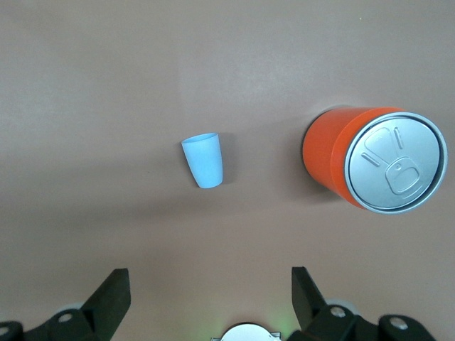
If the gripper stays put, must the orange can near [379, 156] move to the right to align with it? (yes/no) No.
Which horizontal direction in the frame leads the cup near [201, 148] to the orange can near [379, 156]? right
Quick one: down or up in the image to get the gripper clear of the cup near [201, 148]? down
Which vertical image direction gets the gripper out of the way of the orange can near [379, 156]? down
